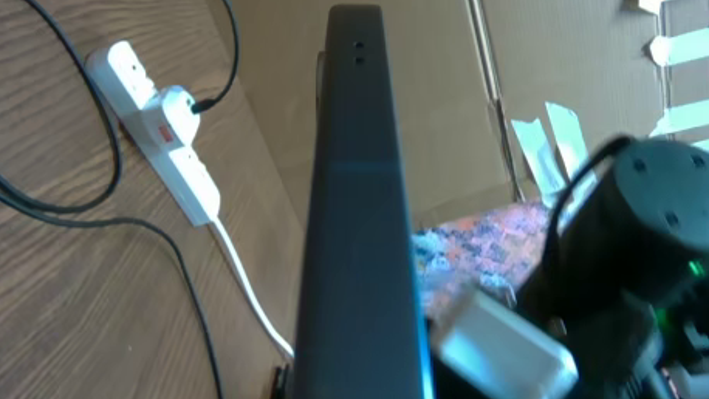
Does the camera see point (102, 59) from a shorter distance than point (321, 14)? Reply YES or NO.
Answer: YES
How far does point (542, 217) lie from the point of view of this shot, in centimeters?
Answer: Roughly 107.4 cm
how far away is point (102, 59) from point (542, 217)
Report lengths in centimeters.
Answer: Roughly 89.9 cm
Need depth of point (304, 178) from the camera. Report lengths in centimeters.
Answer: Roughly 101.5 cm
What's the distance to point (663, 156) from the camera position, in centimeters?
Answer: Roughly 20.7 cm
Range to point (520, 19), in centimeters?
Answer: Roughly 89.1 cm
